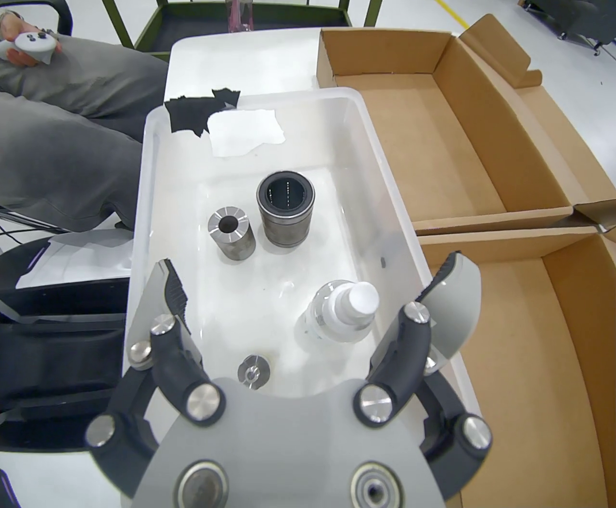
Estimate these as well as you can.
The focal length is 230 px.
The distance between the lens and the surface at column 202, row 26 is 0.746 metres.
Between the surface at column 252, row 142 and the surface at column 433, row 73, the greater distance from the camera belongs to the surface at column 433, row 73.
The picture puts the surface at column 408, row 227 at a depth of 0.161 metres.
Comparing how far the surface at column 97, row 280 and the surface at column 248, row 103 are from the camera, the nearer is the surface at column 248, row 103.
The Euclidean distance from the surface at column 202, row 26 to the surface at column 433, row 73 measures 0.822 metres.
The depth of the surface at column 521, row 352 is 0.220 metres.
